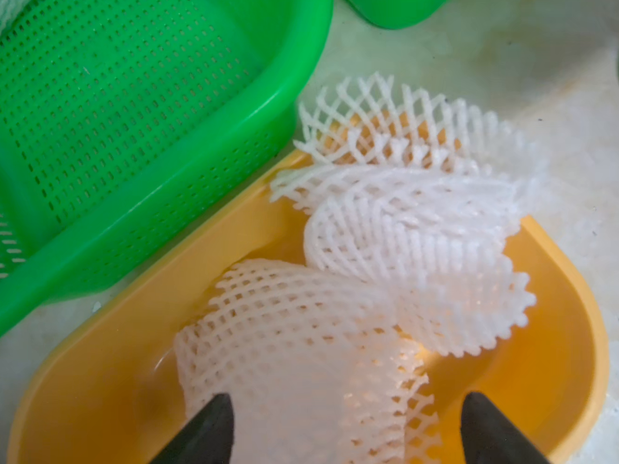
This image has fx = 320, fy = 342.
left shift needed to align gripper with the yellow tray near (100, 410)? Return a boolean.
True

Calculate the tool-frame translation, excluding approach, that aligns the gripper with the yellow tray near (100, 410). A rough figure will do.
13 cm to the left, 7 cm down

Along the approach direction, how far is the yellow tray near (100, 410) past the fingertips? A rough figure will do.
Roughly 5 cm

